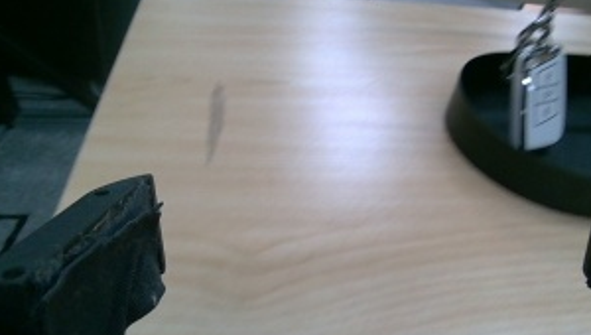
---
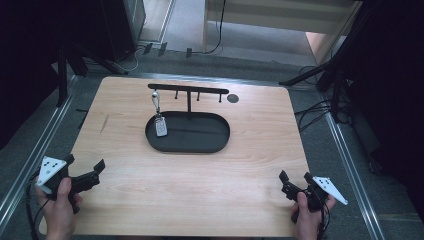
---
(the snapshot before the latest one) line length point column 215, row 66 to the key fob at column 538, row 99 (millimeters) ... 232
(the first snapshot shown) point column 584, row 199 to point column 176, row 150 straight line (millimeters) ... 238
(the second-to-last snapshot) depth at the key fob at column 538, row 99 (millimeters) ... 269
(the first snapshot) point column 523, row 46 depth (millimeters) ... 276
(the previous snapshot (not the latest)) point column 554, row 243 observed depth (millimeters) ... 223
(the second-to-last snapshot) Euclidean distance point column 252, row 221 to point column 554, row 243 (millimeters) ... 165
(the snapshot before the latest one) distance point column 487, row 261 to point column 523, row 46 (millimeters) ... 154
